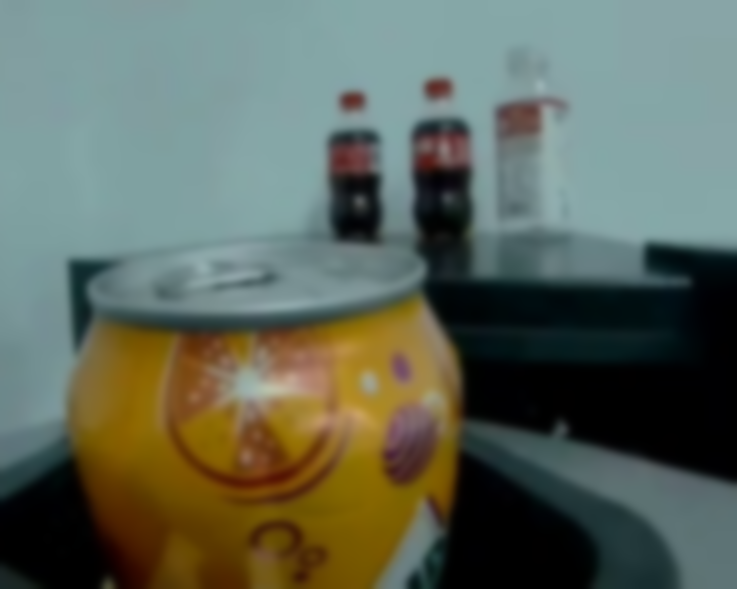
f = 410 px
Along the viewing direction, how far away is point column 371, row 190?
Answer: 43.3 cm
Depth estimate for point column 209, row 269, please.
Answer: 9.1 cm
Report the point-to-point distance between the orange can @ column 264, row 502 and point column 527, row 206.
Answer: 35.7 cm
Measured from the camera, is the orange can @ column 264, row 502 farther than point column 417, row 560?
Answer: no
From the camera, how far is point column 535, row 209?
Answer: 36.3 cm
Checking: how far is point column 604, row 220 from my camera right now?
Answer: 51.8 cm
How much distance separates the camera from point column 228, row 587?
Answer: 7.1 cm
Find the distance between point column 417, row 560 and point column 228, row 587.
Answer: 4.0 cm
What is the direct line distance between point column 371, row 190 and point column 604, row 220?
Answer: 31.7 cm
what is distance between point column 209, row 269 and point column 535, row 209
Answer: 33.6 cm
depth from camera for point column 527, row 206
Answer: 36.6 cm
